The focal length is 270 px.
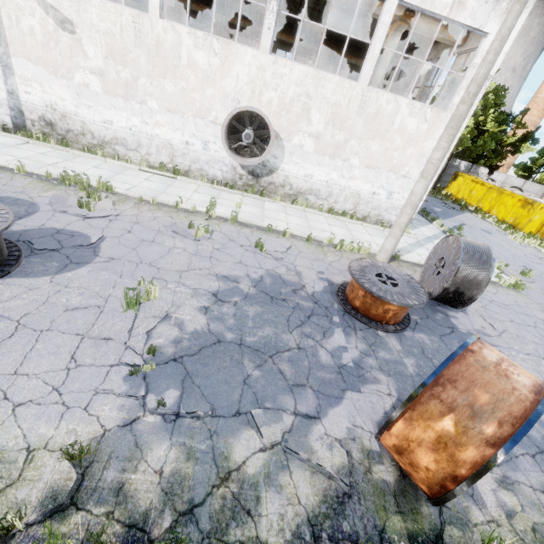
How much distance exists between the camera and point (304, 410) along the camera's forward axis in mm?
4363

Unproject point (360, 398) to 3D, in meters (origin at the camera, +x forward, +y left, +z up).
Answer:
(4.83, -1.58, -2.24)

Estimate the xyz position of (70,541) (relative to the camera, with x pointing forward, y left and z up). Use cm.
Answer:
(249, 184, -247)

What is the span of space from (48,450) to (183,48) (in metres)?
12.8

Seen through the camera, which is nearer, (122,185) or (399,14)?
(122,185)

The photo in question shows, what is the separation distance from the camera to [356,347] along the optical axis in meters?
5.92

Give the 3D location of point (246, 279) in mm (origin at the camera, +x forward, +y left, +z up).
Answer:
(7035, 649, -187)

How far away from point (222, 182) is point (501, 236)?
20.3 metres

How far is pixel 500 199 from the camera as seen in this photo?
24.9 meters

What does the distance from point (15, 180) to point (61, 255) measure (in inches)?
183

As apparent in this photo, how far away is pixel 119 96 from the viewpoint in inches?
437

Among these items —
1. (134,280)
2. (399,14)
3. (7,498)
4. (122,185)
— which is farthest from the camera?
(399,14)

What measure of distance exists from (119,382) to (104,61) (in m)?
12.5

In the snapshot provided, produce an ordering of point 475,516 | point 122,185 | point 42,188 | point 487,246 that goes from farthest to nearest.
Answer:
point 122,185 → point 42,188 → point 487,246 → point 475,516

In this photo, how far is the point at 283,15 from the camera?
2241 centimetres

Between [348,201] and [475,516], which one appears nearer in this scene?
[475,516]

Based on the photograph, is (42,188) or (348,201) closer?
(42,188)

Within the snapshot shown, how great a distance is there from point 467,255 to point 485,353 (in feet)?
16.6

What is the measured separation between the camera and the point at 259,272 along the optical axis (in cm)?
746

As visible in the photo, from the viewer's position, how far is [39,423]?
332 centimetres

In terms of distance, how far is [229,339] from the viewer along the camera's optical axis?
520 cm

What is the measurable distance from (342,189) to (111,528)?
1331 cm

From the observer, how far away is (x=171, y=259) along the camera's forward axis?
22.7ft
